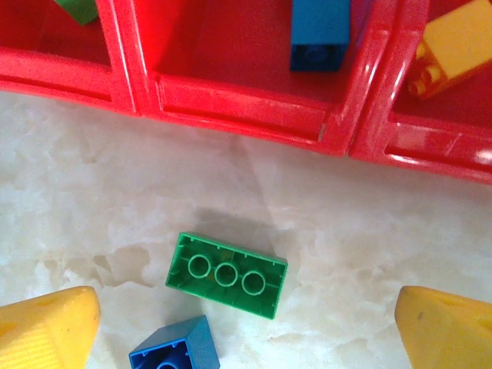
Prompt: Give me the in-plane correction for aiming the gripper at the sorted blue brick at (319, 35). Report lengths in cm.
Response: right: 4.0 cm; up: 7.6 cm

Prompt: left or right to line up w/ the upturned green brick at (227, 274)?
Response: left

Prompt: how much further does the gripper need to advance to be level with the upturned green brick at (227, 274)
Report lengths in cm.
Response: approximately 6.7 cm

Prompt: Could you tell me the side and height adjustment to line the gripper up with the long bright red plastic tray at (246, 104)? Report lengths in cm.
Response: left: 0.0 cm; up: 4.2 cm

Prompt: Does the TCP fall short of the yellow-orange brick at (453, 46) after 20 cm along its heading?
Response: no

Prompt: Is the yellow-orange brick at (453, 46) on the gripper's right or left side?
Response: right

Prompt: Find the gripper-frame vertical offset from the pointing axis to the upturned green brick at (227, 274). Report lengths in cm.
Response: down: 4.9 cm

